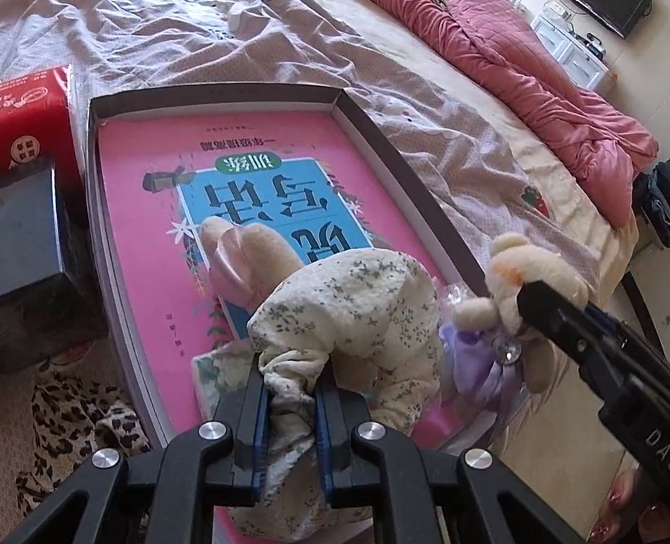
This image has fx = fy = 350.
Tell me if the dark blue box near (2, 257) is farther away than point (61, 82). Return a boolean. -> False
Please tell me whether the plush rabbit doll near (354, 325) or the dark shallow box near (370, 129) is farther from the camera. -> dark shallow box
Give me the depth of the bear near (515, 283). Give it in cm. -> 15.3
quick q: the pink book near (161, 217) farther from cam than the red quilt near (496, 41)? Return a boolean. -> False
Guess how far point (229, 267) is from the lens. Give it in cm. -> 13.2
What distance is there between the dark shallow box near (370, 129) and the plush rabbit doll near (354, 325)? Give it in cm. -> 23.3
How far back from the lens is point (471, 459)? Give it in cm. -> 6.8
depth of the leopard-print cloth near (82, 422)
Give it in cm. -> 11.0
